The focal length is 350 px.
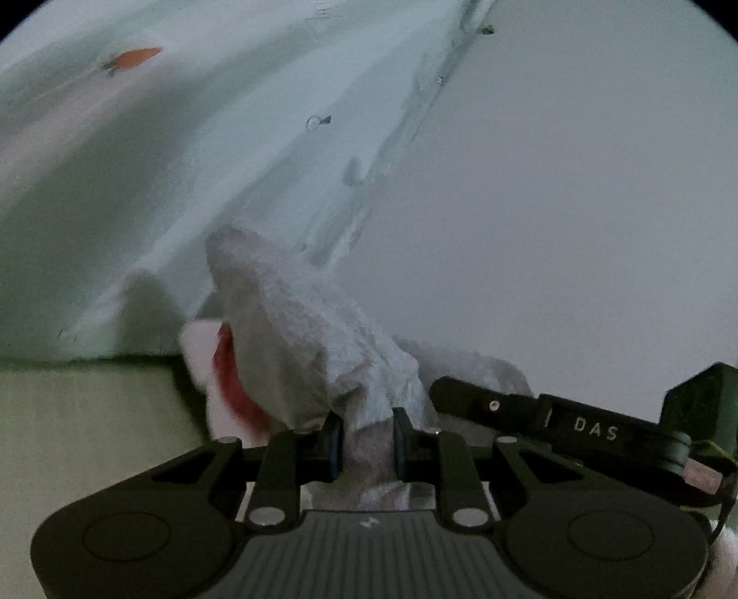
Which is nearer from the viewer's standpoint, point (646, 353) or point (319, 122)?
point (646, 353)

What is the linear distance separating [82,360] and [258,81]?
19.44 inches

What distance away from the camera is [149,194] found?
1.162 feet

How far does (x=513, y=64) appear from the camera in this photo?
467 mm

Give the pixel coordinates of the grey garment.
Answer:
(314, 350)

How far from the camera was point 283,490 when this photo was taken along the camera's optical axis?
70 mm

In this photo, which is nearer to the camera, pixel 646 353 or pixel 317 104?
pixel 646 353

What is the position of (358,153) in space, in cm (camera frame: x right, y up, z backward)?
(-1.7, 30.8, -51.6)

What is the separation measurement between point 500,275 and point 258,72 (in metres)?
0.440

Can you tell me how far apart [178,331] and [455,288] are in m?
0.473

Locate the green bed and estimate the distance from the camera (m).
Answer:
(92, 414), 0.353 m

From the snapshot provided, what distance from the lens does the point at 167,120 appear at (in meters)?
0.299

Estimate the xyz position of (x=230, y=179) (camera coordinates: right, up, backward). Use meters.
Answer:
(-0.191, 0.219, -0.413)

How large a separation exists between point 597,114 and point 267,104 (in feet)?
1.762

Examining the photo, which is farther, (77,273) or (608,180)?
(608,180)

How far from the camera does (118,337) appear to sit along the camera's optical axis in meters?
0.453

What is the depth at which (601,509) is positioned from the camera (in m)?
0.053

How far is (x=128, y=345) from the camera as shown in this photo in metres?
0.480

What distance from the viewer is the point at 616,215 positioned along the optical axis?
1.302ft
